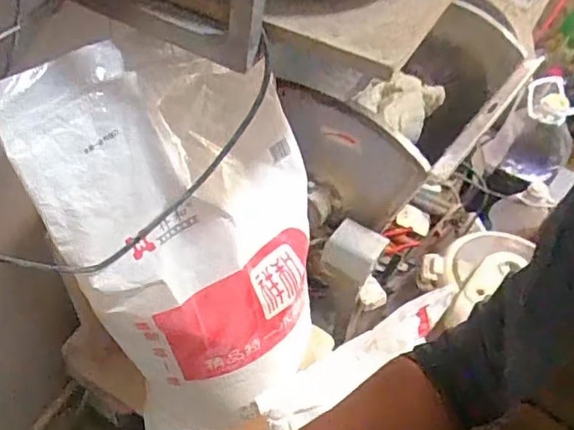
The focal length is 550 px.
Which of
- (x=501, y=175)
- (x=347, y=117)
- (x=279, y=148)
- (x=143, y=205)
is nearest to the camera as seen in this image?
(x=143, y=205)

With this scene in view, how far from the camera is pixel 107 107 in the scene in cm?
61.2

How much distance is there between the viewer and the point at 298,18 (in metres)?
0.624

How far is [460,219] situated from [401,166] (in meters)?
0.491

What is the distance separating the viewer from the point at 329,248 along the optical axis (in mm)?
1165

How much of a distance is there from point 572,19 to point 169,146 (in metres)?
2.271

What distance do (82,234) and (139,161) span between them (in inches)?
4.34

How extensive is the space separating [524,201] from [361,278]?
81.1 cm

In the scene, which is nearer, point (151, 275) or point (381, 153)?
point (151, 275)

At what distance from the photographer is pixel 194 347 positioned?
772 mm

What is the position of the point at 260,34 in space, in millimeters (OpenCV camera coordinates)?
(-32, -187, 618)

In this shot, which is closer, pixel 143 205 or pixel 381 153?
pixel 143 205

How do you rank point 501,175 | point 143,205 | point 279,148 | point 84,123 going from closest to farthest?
point 84,123, point 143,205, point 279,148, point 501,175

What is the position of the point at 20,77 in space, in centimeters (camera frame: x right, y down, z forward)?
(-26.9, -14.1, 54.2)

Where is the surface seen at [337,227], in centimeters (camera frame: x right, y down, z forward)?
(10.2, 3.0, 122.7)

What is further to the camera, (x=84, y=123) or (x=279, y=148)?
(x=279, y=148)

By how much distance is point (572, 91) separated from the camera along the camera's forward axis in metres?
2.372

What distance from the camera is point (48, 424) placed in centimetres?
103.0

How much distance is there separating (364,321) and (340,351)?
1.699 ft

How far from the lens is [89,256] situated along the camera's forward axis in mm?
627

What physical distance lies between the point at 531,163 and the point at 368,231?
0.934 meters

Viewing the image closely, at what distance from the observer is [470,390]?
1.330ft

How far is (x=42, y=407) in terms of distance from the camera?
982 millimetres
